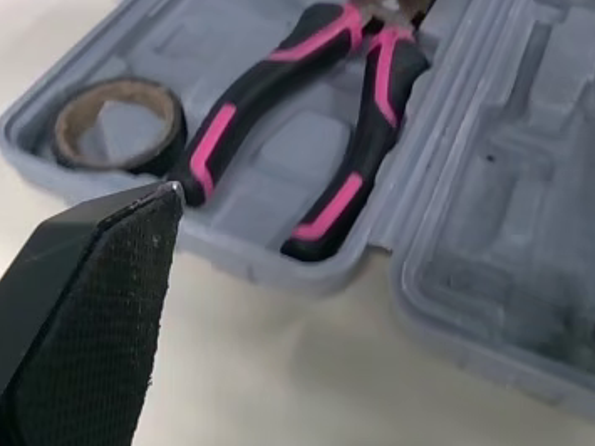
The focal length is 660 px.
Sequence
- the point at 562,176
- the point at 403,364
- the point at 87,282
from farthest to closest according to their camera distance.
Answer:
the point at 562,176, the point at 403,364, the point at 87,282

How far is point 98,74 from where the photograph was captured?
234mm

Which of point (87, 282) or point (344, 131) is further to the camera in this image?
point (344, 131)

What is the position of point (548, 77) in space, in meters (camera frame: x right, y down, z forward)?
(0.092, -0.053, 0.233)

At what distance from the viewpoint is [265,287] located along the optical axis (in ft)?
0.656

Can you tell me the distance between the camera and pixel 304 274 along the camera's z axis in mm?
184

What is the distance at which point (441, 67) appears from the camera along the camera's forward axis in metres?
0.233

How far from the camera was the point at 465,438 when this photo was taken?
0.583 ft

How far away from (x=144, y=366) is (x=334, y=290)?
0.114 m

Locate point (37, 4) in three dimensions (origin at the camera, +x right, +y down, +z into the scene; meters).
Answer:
(-0.106, -0.089, 0.270)

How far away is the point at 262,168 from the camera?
217 millimetres

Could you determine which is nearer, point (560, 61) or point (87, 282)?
point (87, 282)

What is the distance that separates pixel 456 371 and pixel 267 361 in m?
0.053

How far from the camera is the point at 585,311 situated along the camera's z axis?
0.627ft

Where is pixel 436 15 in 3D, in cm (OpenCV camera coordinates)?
(5.5, -8.2, 25.3)

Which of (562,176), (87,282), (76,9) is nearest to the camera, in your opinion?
(87,282)

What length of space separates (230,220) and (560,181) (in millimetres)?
110

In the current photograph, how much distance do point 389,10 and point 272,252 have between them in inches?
4.59

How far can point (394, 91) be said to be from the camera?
0.728 feet

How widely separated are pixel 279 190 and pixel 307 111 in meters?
0.035

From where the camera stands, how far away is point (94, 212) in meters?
0.082
